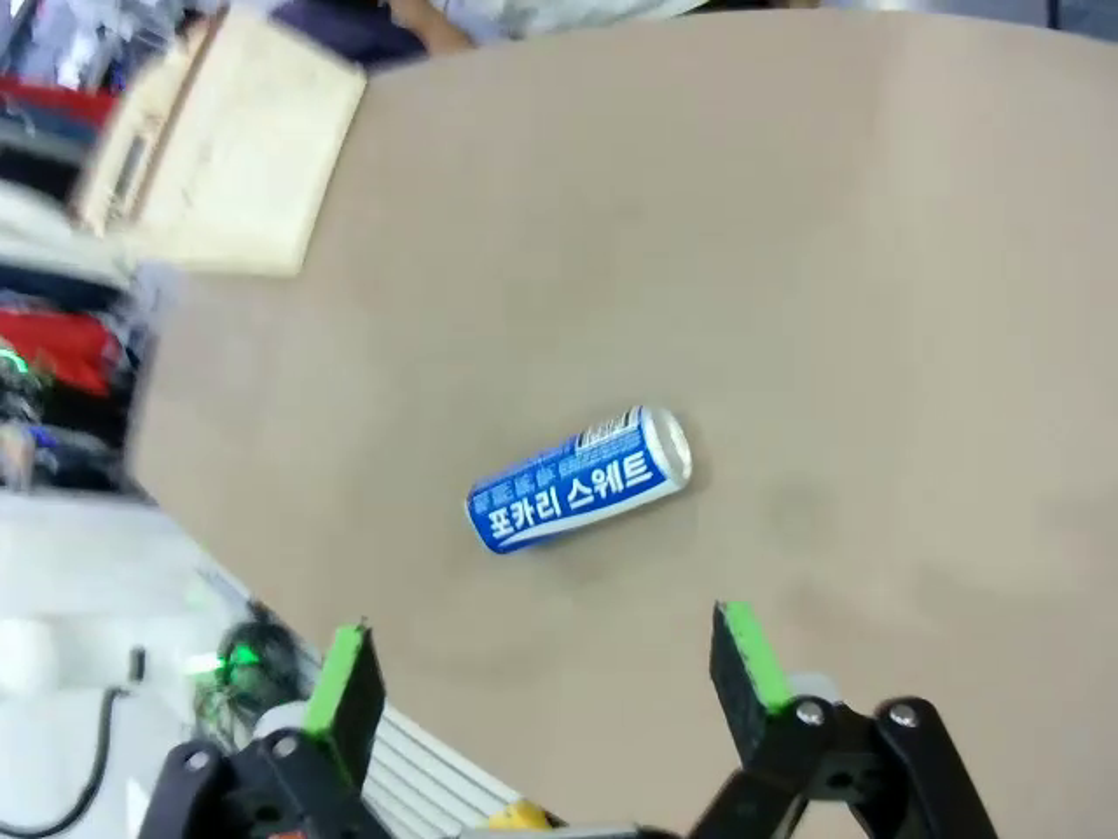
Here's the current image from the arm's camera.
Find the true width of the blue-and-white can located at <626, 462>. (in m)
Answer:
0.048 meters.
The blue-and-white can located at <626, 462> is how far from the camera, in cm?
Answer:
33.1 centimeters.
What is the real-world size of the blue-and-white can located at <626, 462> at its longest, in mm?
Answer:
139 millimeters.
